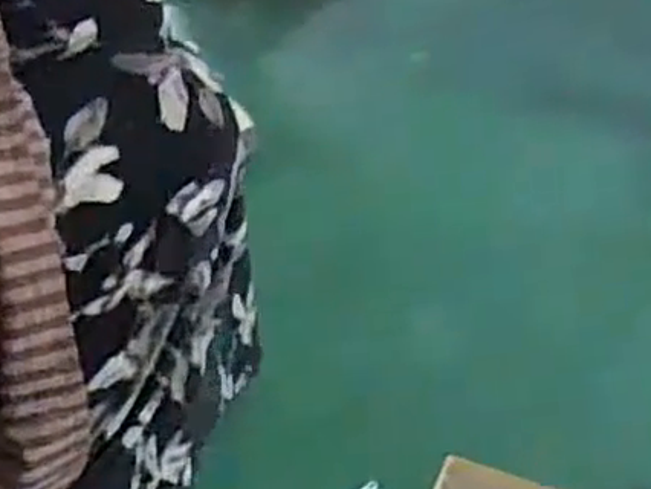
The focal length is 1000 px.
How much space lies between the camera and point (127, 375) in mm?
670

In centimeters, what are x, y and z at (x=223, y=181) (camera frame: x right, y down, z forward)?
(-7.3, -4.5, 71.4)

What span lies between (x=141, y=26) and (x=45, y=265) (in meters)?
0.249

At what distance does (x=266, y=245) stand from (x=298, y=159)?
10.9cm

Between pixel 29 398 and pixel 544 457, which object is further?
pixel 544 457

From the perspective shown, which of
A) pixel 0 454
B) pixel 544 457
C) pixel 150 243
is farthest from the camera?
pixel 544 457

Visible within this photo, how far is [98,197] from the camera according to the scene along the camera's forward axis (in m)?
0.629

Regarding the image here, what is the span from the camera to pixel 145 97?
0.671 metres

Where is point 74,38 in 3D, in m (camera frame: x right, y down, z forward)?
(-0.183, -0.150, 0.726)

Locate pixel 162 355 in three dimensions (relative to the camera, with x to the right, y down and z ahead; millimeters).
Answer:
(-112, 76, 689)

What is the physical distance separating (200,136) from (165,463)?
10.53 inches

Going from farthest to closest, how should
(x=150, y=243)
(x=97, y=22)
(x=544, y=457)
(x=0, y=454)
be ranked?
1. (x=544, y=457)
2. (x=97, y=22)
3. (x=150, y=243)
4. (x=0, y=454)

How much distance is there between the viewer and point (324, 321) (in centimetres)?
105.6

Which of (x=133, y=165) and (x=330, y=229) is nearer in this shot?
(x=133, y=165)

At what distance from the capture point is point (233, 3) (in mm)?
1507

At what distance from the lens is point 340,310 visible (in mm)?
1058

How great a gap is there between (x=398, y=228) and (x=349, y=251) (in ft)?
0.189

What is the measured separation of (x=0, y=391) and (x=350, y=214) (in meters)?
0.545

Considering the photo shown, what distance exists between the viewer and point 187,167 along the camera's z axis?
26.81 inches

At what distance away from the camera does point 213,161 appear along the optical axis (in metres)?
0.704

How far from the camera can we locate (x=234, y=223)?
0.776 meters

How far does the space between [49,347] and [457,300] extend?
0.536 meters

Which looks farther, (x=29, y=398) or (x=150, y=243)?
(x=150, y=243)
